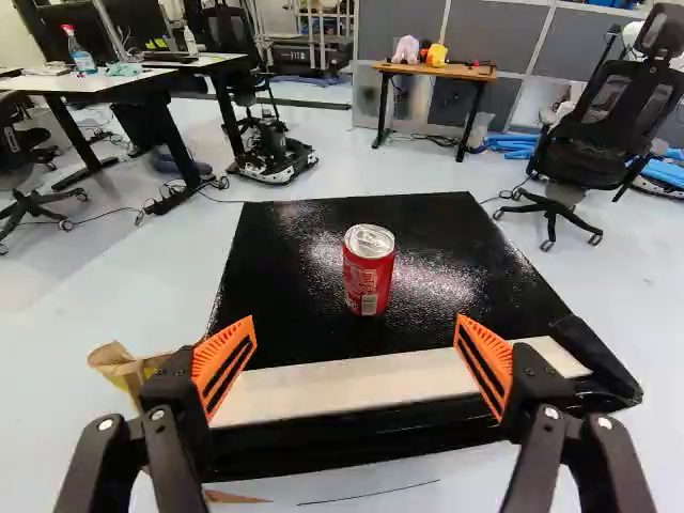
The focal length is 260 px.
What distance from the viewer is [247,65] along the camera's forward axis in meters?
1.848

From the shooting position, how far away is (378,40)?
243.2cm

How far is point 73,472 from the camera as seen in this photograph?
8.2cm

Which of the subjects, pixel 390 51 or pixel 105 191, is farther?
pixel 390 51

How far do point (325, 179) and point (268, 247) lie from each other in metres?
1.963

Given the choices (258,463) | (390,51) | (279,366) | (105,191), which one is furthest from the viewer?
(390,51)

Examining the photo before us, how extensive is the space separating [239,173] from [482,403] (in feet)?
8.110

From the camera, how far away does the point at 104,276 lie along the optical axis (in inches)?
55.68

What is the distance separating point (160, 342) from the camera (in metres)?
1.150

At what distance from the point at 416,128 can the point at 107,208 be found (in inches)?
115.72

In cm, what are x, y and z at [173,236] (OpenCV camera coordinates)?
(-117.0, -19.9, 166.1)

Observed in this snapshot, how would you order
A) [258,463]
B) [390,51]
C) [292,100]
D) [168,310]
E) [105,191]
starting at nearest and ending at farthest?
[258,463], [168,310], [105,191], [390,51], [292,100]

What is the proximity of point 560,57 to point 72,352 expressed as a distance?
3.978 meters

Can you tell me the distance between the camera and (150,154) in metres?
2.525

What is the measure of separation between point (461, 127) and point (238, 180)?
2.320 metres

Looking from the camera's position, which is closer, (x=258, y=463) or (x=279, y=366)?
(x=258, y=463)

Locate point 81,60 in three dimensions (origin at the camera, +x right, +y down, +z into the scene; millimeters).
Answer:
(-1530, -1168, 1356)

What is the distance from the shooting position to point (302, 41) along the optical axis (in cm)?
434.5

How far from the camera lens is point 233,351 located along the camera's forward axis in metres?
0.153

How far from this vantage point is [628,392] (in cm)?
25.9

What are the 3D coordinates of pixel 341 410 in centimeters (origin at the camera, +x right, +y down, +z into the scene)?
(-1.1, 14.0, 24.9)

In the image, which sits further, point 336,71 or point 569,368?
point 336,71

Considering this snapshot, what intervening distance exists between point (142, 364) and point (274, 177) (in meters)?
1.626
